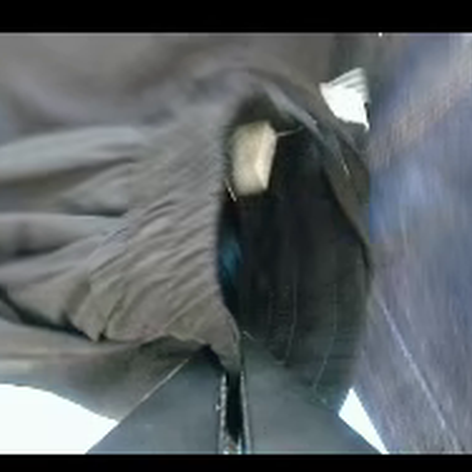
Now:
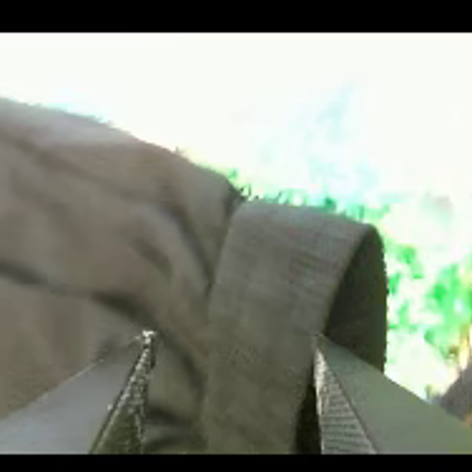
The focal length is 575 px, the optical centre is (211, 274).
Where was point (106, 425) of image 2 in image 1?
on the gripper
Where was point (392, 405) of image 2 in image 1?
on the gripper
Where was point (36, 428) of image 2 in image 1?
on the gripper
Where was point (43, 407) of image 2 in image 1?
on the gripper
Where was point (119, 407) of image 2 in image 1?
on the gripper
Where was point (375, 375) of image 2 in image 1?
on the gripper
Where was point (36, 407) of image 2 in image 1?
on the gripper
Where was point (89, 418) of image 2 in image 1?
on the gripper
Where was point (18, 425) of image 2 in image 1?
on the gripper
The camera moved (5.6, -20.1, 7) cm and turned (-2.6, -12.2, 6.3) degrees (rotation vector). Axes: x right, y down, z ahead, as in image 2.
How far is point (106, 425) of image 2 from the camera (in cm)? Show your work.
Same point in image 1: it moves with the camera, so can't triangulate
Depth ~ 11.9 cm
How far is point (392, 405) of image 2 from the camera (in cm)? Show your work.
Same point in image 1: it moves with the camera, so can't triangulate
Depth ~ 11.9 cm
